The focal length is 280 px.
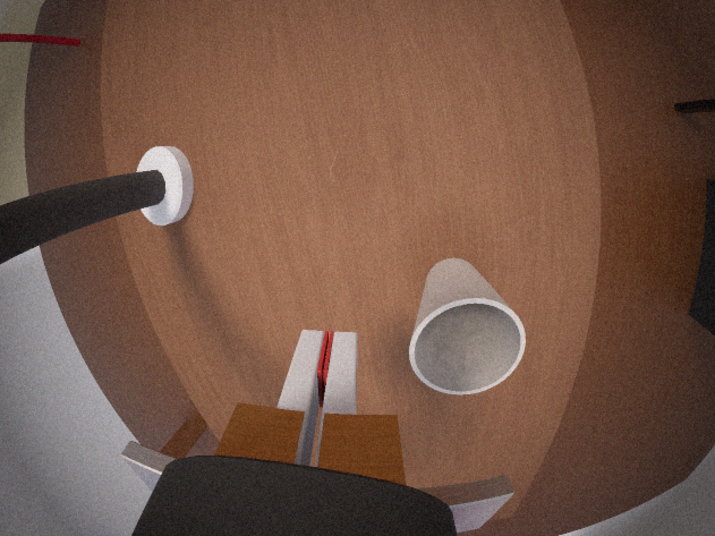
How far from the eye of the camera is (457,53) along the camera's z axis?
0.561 feet

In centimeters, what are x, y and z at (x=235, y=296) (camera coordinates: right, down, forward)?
(-13.6, 3.2, 29.4)

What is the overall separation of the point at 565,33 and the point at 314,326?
1.242ft

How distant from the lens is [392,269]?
24.5 cm

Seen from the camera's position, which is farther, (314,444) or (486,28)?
(314,444)

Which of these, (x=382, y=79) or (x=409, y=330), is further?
(x=409, y=330)

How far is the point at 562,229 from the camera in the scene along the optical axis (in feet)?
0.655

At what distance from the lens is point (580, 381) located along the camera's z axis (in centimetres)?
111.2

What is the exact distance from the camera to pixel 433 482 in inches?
13.84

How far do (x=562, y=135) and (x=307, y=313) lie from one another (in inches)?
11.43

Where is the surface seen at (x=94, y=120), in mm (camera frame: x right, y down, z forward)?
(-1872, -1050, 1187)

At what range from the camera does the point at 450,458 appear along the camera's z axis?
32.2 cm

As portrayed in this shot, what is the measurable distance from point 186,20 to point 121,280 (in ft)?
6.918

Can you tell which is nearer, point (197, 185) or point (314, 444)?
point (197, 185)

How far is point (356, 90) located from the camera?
7.83 inches

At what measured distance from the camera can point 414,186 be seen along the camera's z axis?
21.8 centimetres

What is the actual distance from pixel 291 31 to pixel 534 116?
221mm
